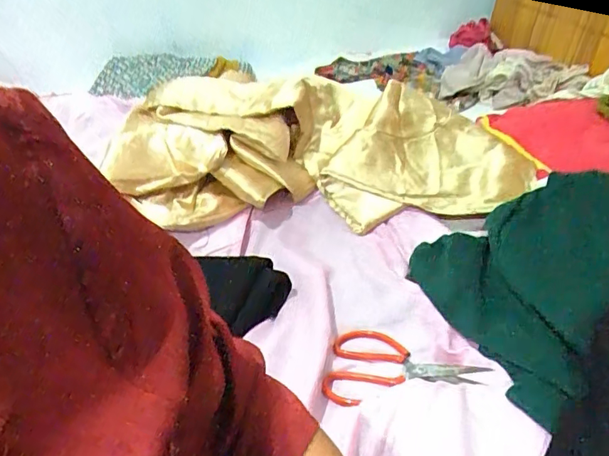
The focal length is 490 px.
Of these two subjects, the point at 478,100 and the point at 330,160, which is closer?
the point at 330,160

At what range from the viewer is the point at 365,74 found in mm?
1559

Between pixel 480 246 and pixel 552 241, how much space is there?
0.11m

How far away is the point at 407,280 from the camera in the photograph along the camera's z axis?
726mm

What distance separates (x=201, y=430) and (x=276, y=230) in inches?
20.62

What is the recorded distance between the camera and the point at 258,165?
2.722 feet

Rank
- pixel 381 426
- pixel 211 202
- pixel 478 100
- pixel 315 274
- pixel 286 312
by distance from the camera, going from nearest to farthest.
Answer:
pixel 381 426 < pixel 286 312 < pixel 315 274 < pixel 211 202 < pixel 478 100

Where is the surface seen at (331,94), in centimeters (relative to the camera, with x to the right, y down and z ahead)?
(4.8, -24.0, 87.7)

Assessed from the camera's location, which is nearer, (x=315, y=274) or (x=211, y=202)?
(x=315, y=274)

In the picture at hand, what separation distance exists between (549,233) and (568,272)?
0.07 m

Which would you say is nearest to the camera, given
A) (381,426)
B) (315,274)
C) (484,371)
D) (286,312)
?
(381,426)

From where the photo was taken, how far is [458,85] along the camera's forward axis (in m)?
1.15

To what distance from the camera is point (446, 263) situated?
72.5 cm

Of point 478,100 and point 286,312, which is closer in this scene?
point 286,312

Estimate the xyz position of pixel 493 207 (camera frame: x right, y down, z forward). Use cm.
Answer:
(31.4, -3.4, 81.2)

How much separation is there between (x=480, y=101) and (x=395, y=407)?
2.961 ft

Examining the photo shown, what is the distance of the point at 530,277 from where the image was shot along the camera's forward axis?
0.64m

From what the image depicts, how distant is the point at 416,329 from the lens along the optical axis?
651mm

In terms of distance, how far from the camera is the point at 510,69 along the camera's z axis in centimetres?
104.8

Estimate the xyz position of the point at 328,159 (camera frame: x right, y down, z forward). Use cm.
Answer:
(4.3, -12.2, 87.0)

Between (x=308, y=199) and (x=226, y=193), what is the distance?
14.3 cm

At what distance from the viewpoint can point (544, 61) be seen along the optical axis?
1037 millimetres

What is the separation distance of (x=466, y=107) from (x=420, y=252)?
0.63 metres
